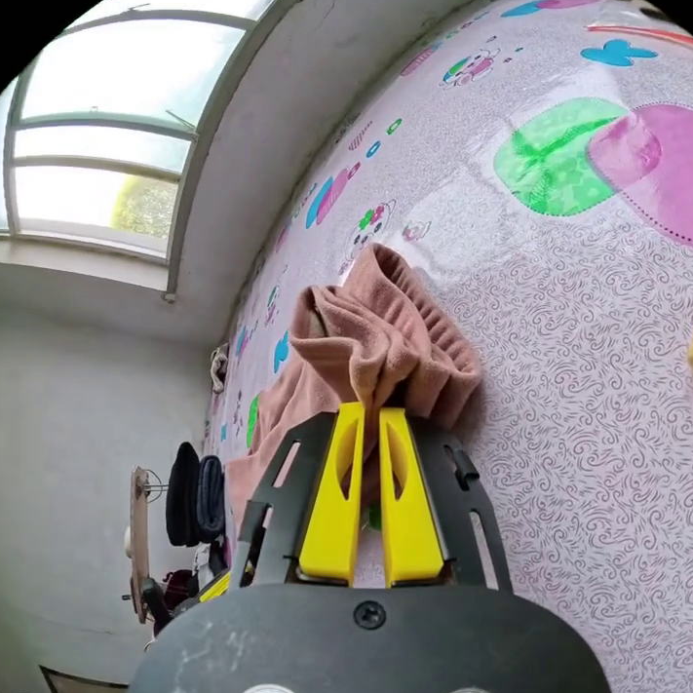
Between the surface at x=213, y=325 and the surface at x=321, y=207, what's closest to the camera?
the surface at x=321, y=207
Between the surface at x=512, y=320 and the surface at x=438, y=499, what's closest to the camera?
the surface at x=438, y=499
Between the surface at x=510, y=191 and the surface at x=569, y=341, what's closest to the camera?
the surface at x=569, y=341
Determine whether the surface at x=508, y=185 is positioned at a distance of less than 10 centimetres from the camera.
no
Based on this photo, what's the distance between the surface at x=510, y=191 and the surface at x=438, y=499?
about 22.6 centimetres
